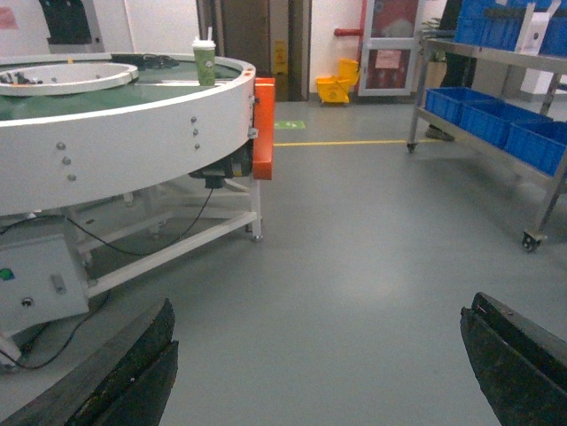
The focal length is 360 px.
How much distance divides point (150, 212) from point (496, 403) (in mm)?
1961

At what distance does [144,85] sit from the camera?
151.0cm

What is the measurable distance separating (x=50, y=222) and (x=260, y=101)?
35.53 inches

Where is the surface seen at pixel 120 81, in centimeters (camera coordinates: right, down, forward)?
(-72.6, -59.8, 151.6)

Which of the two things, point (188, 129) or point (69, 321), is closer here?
point (188, 129)

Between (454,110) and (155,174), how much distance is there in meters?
2.164

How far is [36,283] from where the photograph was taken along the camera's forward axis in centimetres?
112.7

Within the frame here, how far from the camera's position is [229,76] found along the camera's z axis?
171.2 cm

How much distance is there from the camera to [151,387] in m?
0.085

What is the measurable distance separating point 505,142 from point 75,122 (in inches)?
84.17

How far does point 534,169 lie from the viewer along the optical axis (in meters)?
1.810

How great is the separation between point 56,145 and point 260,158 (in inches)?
30.61

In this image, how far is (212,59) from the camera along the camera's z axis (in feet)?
4.495

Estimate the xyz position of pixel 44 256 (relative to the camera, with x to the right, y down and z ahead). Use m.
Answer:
(-0.763, 0.105, 1.103)

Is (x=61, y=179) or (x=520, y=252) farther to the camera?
(x=520, y=252)

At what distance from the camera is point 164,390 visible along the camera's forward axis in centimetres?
9.1

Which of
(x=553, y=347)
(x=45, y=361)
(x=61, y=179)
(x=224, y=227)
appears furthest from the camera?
(x=224, y=227)

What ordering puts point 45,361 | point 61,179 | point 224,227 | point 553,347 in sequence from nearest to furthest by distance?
point 553,347 < point 61,179 < point 45,361 < point 224,227

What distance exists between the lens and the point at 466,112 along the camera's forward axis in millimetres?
2354

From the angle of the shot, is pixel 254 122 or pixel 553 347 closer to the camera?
pixel 553 347

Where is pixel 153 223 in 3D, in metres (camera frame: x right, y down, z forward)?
(-0.699, 0.007, 1.814)

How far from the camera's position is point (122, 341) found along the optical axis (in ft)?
0.266
